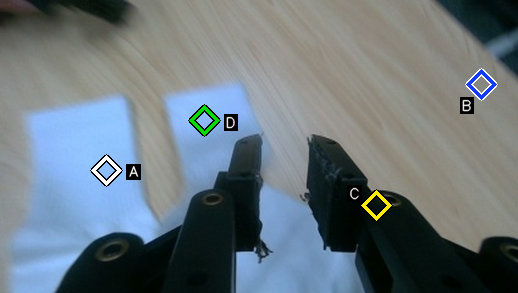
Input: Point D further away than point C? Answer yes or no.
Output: Yes
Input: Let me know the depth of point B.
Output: About 11.6 in
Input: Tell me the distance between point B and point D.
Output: About 12.1 in
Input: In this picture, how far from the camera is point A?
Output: About 7.7 in
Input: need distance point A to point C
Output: About 7.6 in
